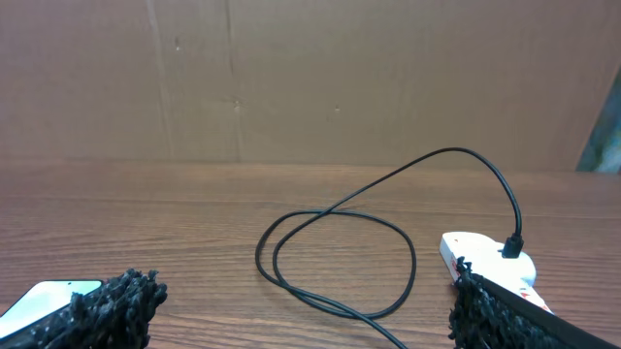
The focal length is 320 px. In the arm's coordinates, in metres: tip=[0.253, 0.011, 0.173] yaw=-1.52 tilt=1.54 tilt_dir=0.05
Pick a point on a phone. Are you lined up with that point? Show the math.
Phone: pixel (46, 299)
Spot straight below the gripper: below the image
Error right in the image ~ -0.267 m
Error up in the image ~ 0.157 m
Image right, in the arm's axes = (cos(yaw), sin(yaw)) = (cos(-1.52), sin(-1.52)) = (0.051, -0.999)
Image up, in the arm's axes = (-sin(yaw), cos(yaw)) = (0.999, 0.051)
Move = error right * image right + error up * image up = -0.267 * (0.051, -0.999) + 0.157 * (0.999, 0.051) = (0.143, 0.275) m
Target = tip + move = (0.253, 0.011) + (0.143, 0.275) = (0.396, 0.286) m
Distance to move = sqrt(0.143**2 + 0.275**2) = 0.310 m
Lined up (within 0.02 m)? 0.310 >= 0.02, so no
